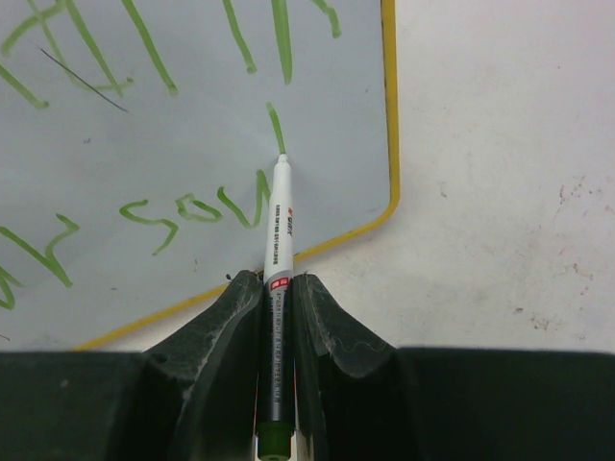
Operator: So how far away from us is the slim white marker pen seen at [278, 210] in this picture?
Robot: Approximately 16.5 cm.
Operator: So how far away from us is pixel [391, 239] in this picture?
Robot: Approximately 27.6 cm.
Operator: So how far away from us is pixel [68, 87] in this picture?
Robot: Approximately 13.9 cm.
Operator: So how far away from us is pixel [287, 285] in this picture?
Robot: Approximately 13.6 cm.
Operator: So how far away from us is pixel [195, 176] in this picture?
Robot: Approximately 18.2 cm.
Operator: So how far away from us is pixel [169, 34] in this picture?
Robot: Approximately 13.9 cm.
